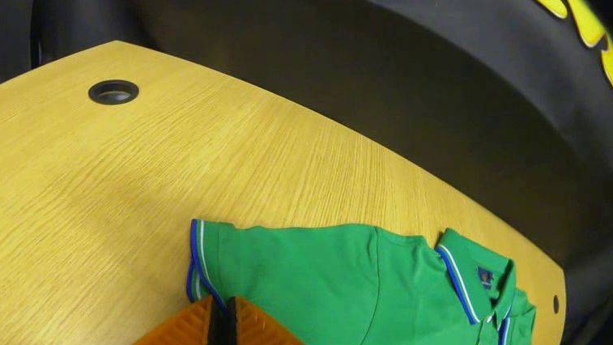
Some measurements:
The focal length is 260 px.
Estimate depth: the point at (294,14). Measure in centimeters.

25 cm

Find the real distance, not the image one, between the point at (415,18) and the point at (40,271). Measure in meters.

0.40 m

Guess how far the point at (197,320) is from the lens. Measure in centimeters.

10 cm

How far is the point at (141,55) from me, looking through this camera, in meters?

0.29 m

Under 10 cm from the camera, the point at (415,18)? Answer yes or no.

no

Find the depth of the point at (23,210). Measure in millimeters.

92 mm

